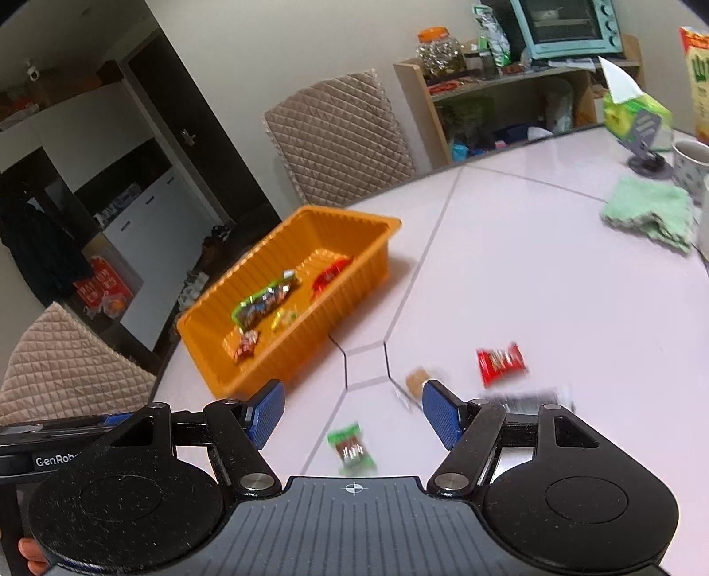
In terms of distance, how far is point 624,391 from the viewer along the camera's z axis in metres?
0.195

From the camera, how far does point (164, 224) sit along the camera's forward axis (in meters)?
2.343

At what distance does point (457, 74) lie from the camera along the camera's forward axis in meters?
0.862

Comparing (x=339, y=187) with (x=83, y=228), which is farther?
(x=83, y=228)

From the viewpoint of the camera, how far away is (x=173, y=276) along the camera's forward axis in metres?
2.348

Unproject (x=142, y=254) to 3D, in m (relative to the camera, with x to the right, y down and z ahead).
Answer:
(-1.557, -0.377, 2.068)

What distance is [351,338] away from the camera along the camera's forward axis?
0.369 metres

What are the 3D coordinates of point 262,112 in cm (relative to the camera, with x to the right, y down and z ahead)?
(-37.1, -79.3, 116.0)

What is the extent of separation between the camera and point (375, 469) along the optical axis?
9.96 inches

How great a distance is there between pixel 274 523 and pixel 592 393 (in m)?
0.266

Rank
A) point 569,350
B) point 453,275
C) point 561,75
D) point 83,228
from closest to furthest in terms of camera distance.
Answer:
point 569,350, point 453,275, point 561,75, point 83,228

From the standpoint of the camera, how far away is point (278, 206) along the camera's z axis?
1480 millimetres

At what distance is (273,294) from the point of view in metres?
0.451

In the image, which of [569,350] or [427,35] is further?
[427,35]

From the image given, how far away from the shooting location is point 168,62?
1.994 m

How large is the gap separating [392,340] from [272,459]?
0.572 ft

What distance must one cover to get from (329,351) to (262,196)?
2.943m

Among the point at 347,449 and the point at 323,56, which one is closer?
the point at 347,449

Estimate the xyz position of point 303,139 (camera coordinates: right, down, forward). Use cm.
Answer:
(-17.4, -58.1, 104.8)

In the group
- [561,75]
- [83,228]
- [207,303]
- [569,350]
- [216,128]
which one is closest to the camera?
[569,350]

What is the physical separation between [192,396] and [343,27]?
1297 millimetres

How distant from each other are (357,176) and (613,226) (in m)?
0.956

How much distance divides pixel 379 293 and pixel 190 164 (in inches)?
122.38
